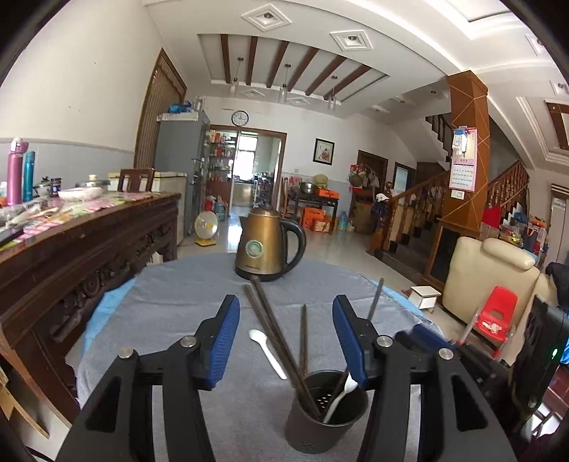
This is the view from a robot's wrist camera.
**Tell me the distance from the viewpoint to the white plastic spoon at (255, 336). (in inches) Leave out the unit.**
16.1

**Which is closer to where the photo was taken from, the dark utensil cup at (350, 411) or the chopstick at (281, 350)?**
dark utensil cup

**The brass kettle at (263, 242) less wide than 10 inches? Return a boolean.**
true

